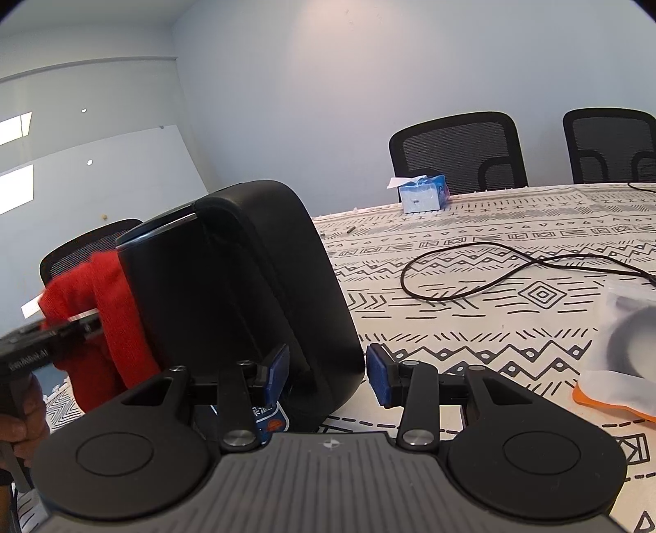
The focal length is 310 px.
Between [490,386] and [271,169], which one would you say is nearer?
[490,386]

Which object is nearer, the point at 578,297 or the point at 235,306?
the point at 235,306

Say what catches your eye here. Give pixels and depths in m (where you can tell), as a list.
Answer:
- jug [230, 295]: 0.154 m
- blue tissue box [422, 193]: 0.712 m
- red cloth [107, 312]: 0.170 m
- dark ring [622, 348]
- black cable [492, 271]

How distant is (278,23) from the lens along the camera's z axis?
1.51 m

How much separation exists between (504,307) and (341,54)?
1857 mm

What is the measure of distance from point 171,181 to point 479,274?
2130 mm

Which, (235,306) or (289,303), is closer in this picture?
(289,303)

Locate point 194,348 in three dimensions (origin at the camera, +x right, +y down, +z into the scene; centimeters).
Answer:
(-7.3, 3.7, 15.3)

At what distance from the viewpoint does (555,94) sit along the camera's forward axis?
1.04 meters

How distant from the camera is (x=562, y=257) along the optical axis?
311mm

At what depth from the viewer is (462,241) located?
46.7 cm

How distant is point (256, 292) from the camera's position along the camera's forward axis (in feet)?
0.50

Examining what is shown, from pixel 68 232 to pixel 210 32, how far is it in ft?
6.24

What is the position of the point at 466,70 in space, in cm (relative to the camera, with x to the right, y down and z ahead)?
(74.9, -113.5, 122.8)

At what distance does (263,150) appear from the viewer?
6.496 ft

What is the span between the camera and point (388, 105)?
1.52m

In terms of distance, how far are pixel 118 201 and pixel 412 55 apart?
1.96m

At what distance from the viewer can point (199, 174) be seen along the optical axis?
2083mm
